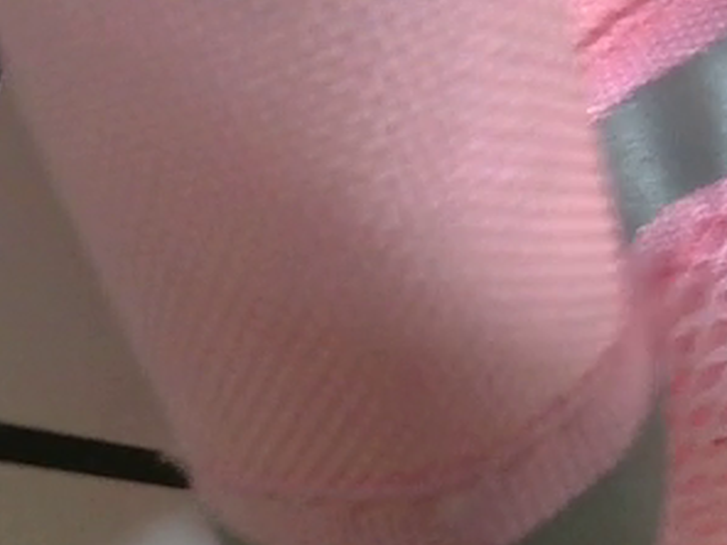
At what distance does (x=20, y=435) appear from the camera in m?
0.103

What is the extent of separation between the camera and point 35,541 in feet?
0.340

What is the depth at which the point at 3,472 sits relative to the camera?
0.101 metres

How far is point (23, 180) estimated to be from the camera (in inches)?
4.04
